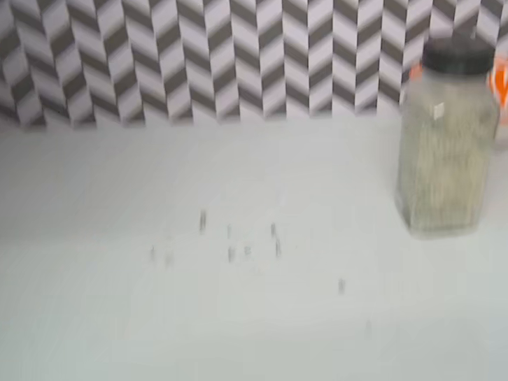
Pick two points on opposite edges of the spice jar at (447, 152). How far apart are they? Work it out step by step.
Real span: about 12.6 cm
Edges: (442, 235), (455, 36)
Span in pixels = sqrt((455 - 442)^2 + (235 - 36)^2) = 199 px
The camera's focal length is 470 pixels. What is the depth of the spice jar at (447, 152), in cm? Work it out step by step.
Depth = focal length * real span / span in pixels = 470 * 12.6 / 199 = 29.8 cm
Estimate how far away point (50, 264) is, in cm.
30.9
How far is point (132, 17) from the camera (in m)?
0.462
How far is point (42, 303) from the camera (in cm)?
28.1
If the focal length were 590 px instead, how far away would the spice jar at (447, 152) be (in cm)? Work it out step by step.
Depth = focal length * real span / span in pixels = 590 * 12.6 / 199 = 37.4 cm
